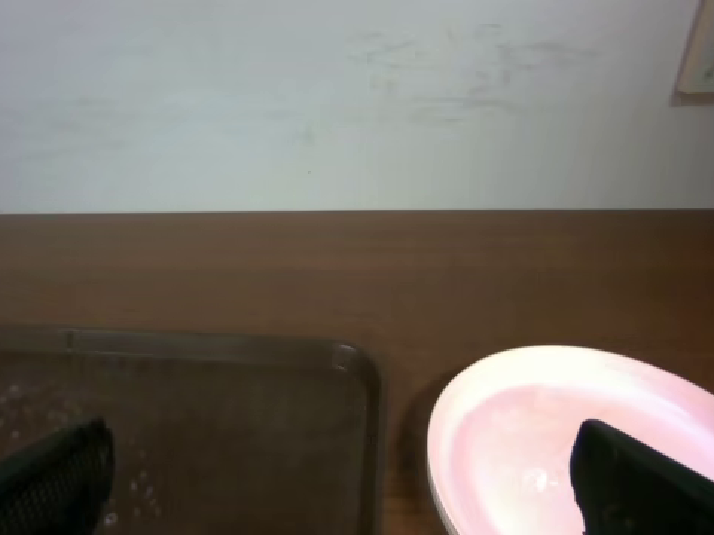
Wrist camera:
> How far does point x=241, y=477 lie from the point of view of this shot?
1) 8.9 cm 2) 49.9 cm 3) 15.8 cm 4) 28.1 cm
4
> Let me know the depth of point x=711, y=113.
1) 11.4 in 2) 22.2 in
2
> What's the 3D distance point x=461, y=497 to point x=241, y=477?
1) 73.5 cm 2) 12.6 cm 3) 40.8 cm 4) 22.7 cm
2
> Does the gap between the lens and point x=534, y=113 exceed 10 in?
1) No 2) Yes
2
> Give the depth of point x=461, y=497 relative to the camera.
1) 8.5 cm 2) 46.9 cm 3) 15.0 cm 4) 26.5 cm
4
